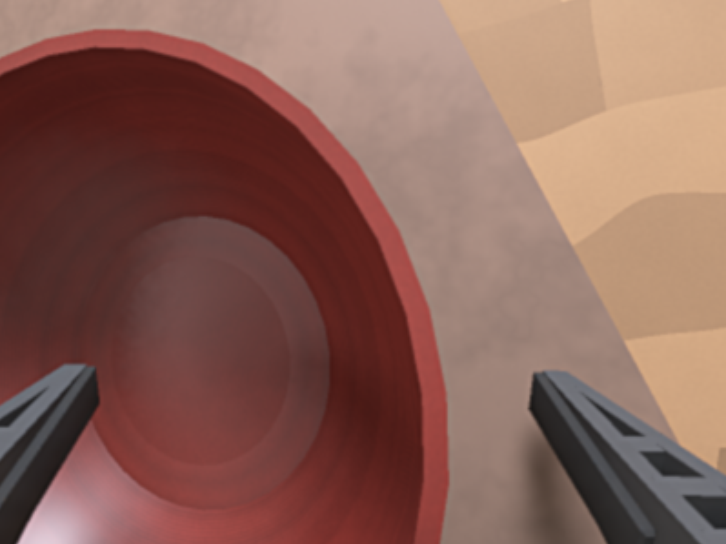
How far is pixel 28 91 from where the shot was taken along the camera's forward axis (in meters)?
0.095

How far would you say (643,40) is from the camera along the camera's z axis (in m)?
0.106

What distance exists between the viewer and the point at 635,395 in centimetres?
10.8

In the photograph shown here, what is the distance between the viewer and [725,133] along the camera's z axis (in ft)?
0.340

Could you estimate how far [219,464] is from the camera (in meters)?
0.124

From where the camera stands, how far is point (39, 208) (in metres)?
0.118

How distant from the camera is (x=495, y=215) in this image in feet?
0.370

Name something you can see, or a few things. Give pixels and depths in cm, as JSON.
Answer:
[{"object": "bowl", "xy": [202, 357], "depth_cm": 12.5}]

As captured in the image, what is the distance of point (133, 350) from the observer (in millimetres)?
129
